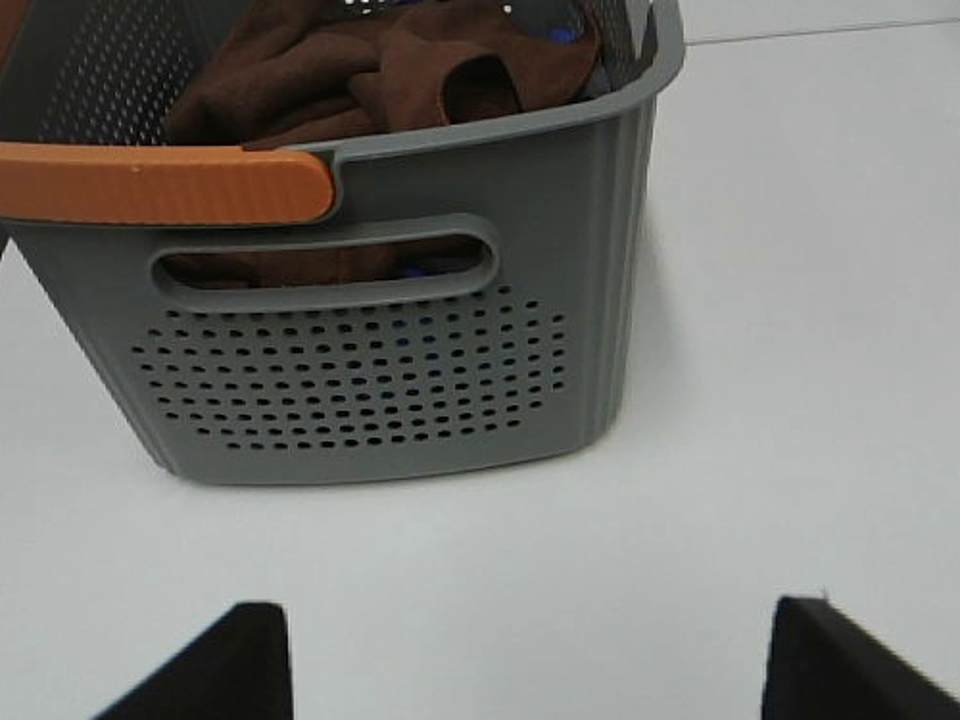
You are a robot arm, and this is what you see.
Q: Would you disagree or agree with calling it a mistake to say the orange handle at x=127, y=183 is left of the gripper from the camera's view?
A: disagree
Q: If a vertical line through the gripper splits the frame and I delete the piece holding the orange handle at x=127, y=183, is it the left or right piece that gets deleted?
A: left
